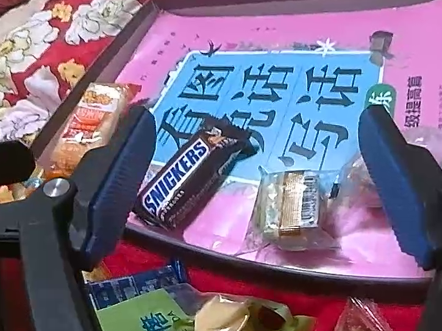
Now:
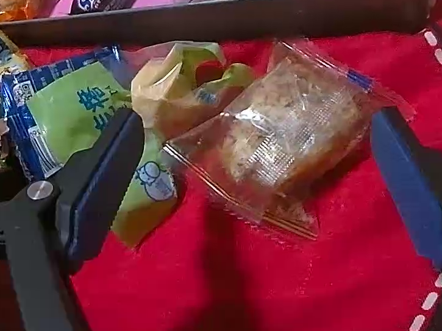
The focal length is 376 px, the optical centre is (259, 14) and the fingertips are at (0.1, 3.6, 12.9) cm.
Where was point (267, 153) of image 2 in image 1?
out of view
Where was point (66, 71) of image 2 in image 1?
[129, 293]
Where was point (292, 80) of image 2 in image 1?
out of view
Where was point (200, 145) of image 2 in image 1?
out of view
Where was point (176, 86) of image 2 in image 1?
out of view
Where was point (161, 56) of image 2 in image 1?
[227, 296]
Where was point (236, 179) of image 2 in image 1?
out of view
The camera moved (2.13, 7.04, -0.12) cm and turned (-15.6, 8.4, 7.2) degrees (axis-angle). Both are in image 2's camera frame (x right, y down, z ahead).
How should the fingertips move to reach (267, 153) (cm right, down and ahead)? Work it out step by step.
Match in image 1: out of view, so can't triangulate
Depth ≈ 11.6 cm
Right of the camera ≈ 0.3 cm
Down from the camera ≈ 4.5 cm
Offset = (right, down, depth) - fingertips = (0.3, 4.5, 11.6) - (0.1, 3.6, 12.9) = (0.2, 0.9, -1.3) cm
Is that point where the fingertips would close? yes
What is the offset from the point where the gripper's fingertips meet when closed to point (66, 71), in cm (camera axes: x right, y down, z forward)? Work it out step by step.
Match in image 1: (129, 293)
Lens distortion: too large to triangulate
Depth ≈ 15.3 cm
Right of the camera ≈ -8.8 cm
Down from the camera ≈ 2.6 cm
Offset = (right, down, depth) - fingertips = (-8.8, 2.6, 15.3) - (0.1, 3.6, 12.9) = (-8.9, -1.0, 2.4) cm
Is that point where the fingertips would close? no
